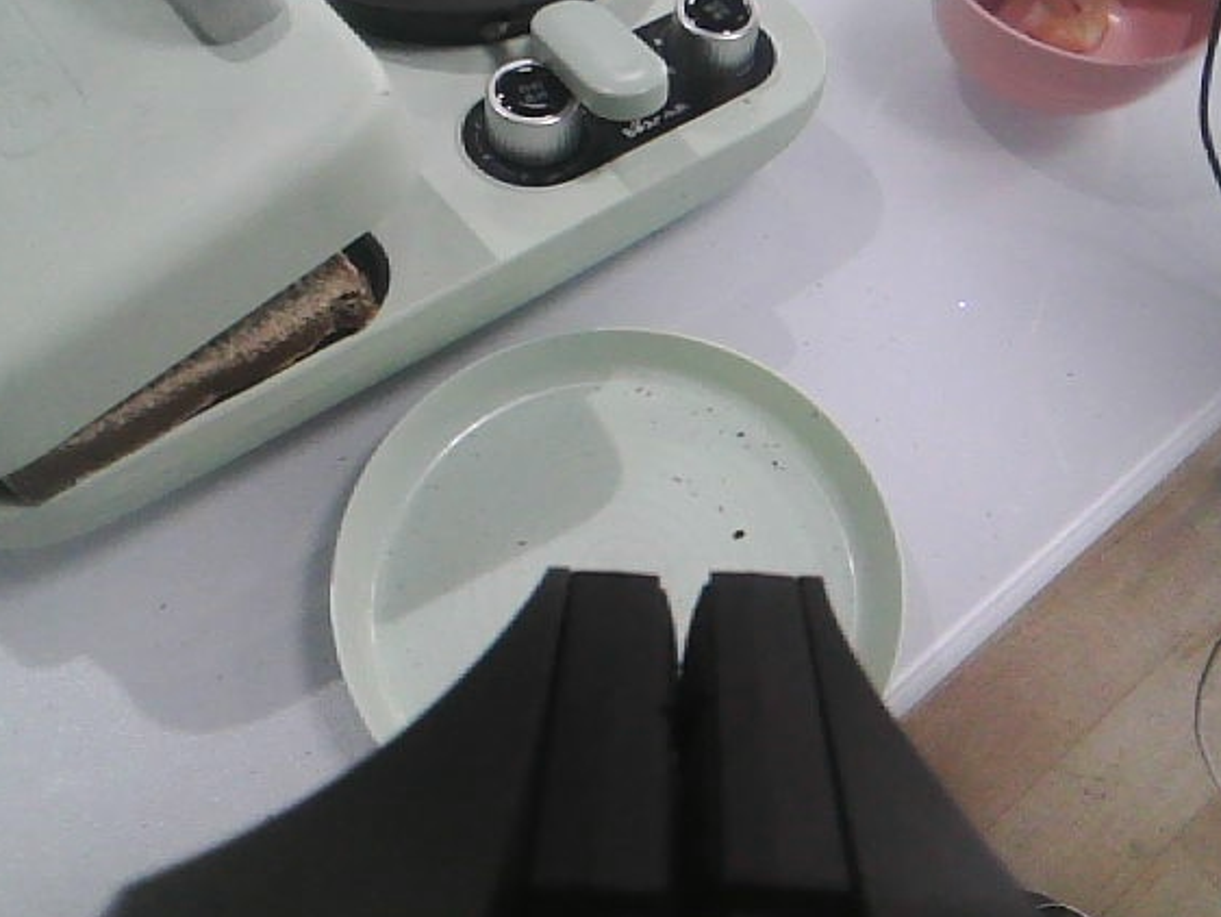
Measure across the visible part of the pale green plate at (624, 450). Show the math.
True size ≈ 18.2 cm
Edges: (336, 552), (878, 493)
Size in the image = √((878 - 336)² + (552 - 493)²) = 545 px
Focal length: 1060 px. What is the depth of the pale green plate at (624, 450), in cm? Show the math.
Depth = focal length × true size / size in the image = 1060 × 18.2 / 545 = 35.4 cm
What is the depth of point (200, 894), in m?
0.063
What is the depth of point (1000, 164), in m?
0.494
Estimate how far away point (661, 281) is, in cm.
43.5
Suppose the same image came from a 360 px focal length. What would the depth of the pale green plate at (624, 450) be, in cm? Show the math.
Depth = focal length × true size / size in the image = 360 × 18.2 / 545 = 12.0 cm
